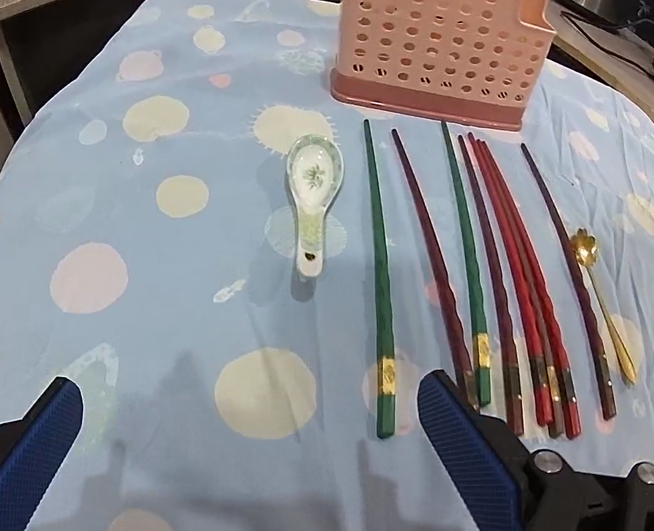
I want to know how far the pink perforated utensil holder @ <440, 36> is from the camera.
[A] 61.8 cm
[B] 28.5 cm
[B] 28.5 cm
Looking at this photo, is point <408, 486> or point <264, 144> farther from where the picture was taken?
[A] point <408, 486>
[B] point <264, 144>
[B] point <264, 144>
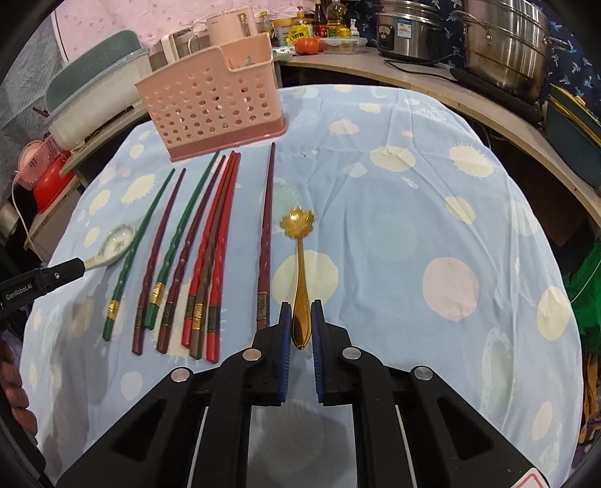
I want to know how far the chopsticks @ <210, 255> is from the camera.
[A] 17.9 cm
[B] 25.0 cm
[A] 17.9 cm
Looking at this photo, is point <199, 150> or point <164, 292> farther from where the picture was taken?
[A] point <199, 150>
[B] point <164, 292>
[A] point <199, 150>
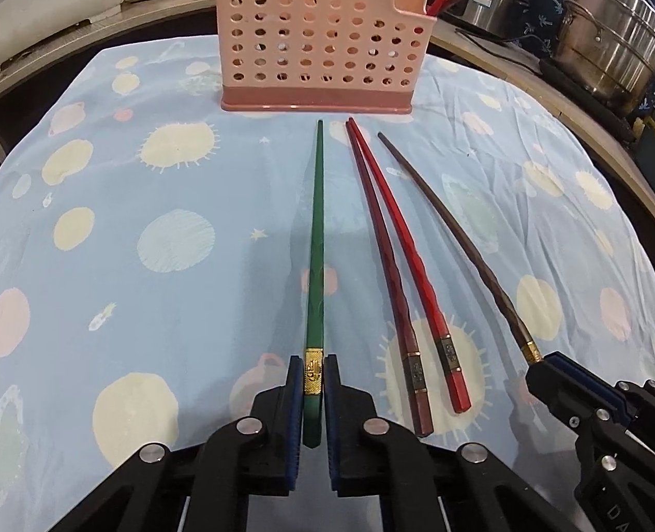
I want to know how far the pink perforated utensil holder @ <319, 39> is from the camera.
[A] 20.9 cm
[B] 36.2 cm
[A] 20.9 cm
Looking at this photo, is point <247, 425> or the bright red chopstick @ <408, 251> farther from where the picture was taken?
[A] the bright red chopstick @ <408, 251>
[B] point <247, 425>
[A] the bright red chopstick @ <408, 251>
